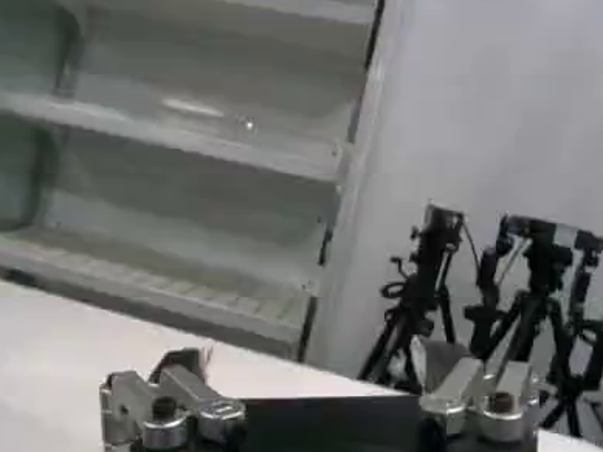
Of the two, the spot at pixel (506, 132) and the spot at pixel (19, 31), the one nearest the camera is the spot at pixel (19, 31).
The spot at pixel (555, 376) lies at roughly 127cm from the camera.
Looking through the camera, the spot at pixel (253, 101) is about 152cm away.
